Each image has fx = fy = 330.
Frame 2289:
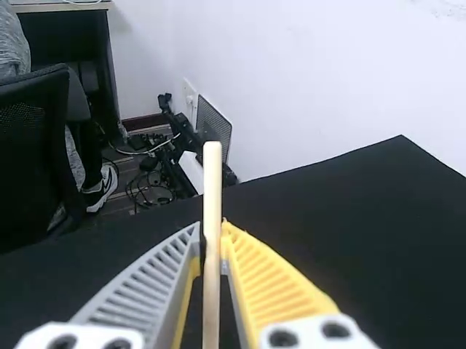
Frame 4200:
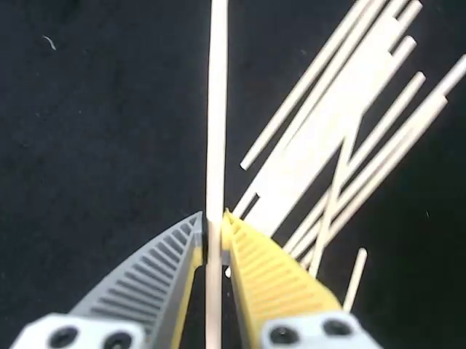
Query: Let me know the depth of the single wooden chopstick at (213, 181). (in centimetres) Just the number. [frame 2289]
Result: 13.3
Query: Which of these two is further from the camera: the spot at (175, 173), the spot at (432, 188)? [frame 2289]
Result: spot at (175, 173)
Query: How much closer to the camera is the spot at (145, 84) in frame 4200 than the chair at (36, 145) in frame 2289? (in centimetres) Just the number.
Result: 34.2
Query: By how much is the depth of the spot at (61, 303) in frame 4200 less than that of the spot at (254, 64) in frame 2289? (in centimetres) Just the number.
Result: 81.6
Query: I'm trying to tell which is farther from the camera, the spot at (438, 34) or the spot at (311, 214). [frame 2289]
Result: spot at (438, 34)
